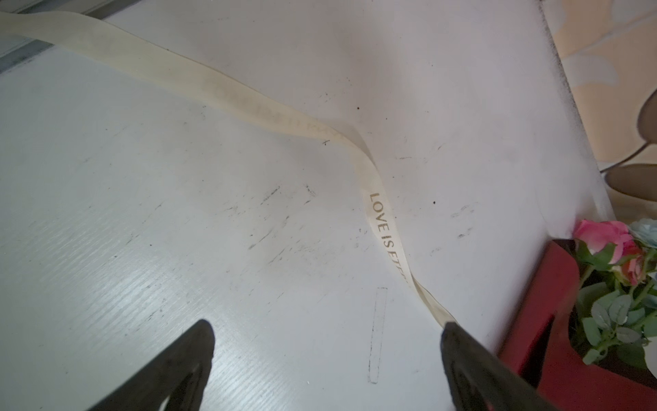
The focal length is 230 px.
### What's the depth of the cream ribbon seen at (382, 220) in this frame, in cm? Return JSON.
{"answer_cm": 22.8}

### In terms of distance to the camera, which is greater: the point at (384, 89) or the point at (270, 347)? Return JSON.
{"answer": "point at (384, 89)"}

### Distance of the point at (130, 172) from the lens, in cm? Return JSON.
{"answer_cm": 15.9}

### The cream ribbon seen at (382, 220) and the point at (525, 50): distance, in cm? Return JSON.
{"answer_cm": 29.1}

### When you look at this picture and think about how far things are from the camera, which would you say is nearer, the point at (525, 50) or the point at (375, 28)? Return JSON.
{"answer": "point at (375, 28)"}

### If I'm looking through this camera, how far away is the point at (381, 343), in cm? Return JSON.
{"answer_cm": 23.2}

